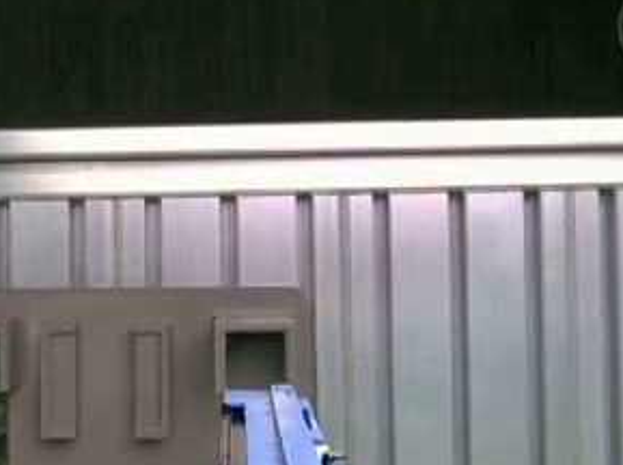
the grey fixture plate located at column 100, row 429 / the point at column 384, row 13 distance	98 cm
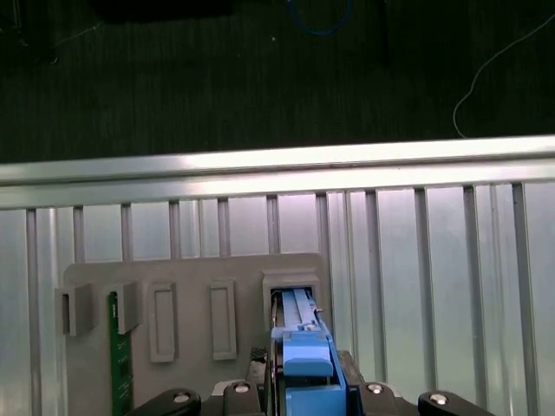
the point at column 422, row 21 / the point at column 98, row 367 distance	128 cm
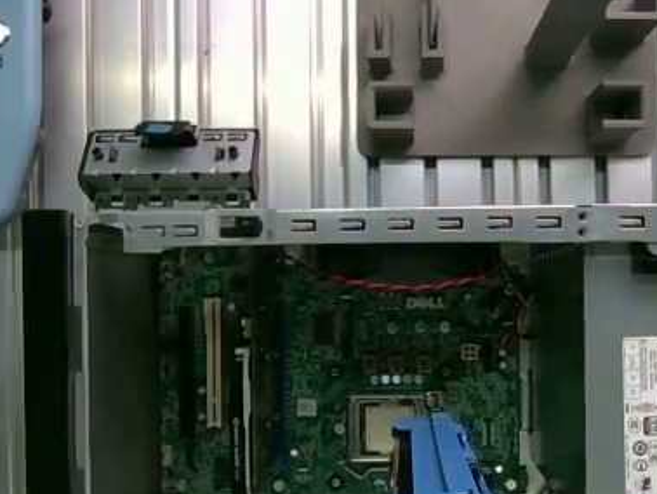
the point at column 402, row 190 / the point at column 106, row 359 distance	23 cm
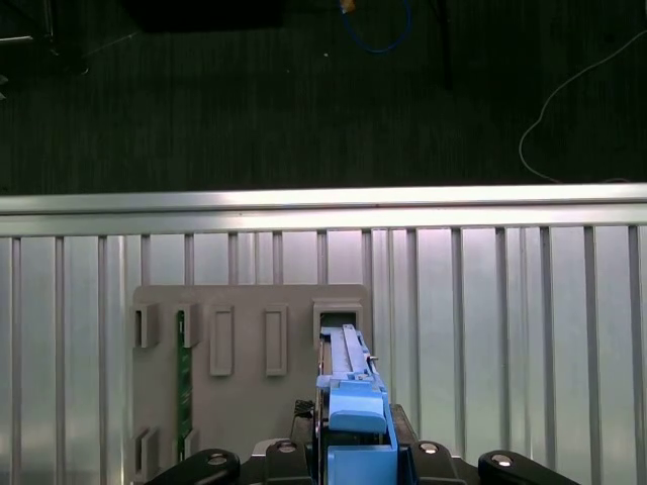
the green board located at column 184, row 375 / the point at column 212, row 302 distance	6 cm
